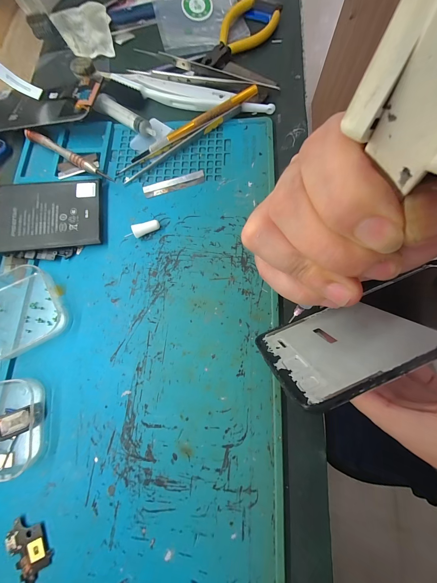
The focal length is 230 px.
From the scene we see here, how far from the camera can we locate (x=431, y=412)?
12.9cm

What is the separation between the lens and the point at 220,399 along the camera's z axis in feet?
0.545

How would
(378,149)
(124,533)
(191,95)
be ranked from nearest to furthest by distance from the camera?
(378,149)
(124,533)
(191,95)

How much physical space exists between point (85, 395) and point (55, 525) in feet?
0.265

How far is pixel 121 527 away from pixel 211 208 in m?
0.242

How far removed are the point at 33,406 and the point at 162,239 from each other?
0.160 metres

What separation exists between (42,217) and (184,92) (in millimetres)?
185

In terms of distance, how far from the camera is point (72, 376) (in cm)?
17.5

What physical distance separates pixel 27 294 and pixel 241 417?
7.73 inches

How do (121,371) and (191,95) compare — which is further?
(191,95)

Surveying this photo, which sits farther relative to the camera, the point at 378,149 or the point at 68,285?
the point at 68,285

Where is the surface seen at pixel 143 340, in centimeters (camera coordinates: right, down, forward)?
(-5.9, 3.8, 18.0)

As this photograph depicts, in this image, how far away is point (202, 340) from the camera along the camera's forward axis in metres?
0.177

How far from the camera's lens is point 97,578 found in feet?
0.468

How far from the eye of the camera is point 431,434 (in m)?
0.129

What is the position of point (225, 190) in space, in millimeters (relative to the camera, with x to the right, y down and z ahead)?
(7, -91, 206)

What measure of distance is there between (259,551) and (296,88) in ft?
1.250

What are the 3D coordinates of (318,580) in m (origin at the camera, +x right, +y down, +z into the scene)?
(0.061, 0.176, 0.139)

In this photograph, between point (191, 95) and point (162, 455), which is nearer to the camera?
point (162, 455)

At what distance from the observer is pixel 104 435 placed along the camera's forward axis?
0.164 metres

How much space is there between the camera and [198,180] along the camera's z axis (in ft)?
0.686

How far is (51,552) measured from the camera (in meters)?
0.148

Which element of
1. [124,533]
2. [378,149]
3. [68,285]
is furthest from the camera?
[68,285]
